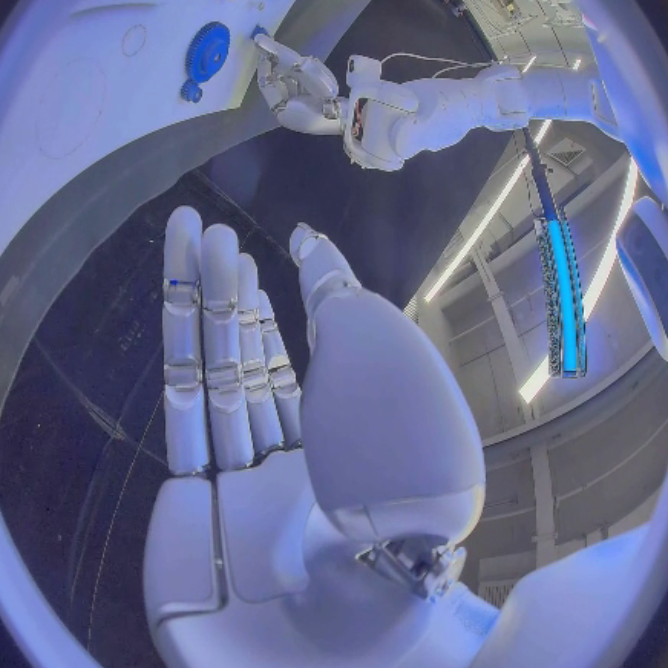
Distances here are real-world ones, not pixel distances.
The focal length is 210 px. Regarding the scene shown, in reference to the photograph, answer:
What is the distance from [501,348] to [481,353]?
275 mm

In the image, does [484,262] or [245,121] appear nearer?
[245,121]

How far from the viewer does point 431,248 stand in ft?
4.142

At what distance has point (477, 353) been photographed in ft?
7.587

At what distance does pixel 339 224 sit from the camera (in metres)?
1.056

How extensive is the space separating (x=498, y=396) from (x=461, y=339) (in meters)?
0.795

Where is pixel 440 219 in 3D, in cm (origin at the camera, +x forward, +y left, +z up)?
(116.8, -69.6, 58.4)

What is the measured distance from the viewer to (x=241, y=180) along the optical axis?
2.611ft

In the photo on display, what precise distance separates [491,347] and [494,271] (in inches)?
35.10

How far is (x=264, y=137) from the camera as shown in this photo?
0.730 metres

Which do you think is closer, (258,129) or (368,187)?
(258,129)

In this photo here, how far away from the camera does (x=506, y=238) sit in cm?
241.6

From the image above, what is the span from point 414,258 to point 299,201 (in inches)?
30.94

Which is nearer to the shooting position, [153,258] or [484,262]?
[153,258]

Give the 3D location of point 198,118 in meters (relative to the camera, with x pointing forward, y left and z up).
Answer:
(0.195, 0.194, 0.249)

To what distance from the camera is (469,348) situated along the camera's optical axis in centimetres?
239.9

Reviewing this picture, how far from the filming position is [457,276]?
117.17 inches

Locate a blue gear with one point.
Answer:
(207, 52)
